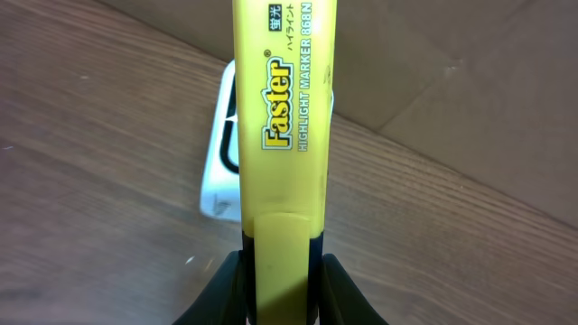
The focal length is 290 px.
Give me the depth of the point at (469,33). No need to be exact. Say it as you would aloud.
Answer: twenty-two centimetres
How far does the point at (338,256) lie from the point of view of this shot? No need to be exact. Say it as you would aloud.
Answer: twenty-eight centimetres
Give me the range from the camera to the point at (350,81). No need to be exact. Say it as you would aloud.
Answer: thirty-one centimetres
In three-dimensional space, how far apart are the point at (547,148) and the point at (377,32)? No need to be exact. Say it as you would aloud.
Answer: twenty-one centimetres
